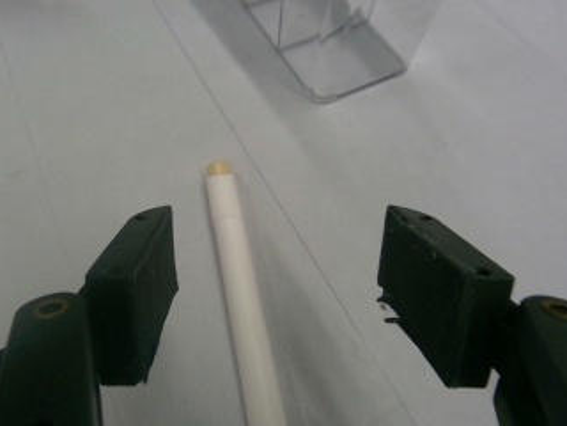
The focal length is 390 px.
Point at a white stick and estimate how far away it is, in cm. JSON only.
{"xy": [241, 293], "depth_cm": 14.5}
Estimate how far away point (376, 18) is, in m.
0.161
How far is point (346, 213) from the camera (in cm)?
16.9
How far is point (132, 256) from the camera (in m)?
0.075
